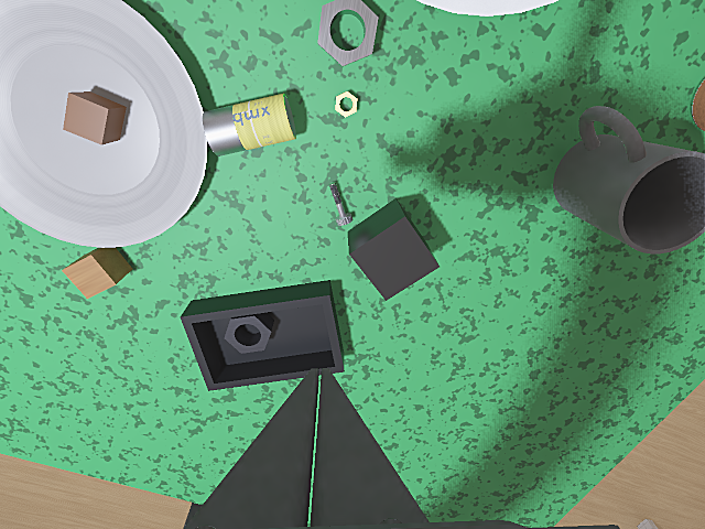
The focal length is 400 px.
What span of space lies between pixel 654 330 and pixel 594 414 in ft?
0.393

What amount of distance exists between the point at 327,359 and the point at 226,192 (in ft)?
0.600

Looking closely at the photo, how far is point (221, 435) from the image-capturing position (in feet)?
1.486

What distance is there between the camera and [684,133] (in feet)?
1.087

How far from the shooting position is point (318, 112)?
0.315m

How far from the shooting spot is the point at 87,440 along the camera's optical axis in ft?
1.471

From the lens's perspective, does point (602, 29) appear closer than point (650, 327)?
Yes

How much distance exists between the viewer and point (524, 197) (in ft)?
1.146

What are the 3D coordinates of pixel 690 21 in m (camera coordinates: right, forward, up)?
(0.250, 0.297, 0.180)

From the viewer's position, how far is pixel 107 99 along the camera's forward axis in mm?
299

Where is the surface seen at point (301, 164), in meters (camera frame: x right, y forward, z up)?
(-0.042, 0.331, 0.082)

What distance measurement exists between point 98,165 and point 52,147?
0.115 feet

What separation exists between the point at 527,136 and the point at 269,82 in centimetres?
21.0

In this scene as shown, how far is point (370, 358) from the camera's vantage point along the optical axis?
1.363 ft

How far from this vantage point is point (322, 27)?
27.3 cm

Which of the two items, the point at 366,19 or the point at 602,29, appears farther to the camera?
the point at 602,29
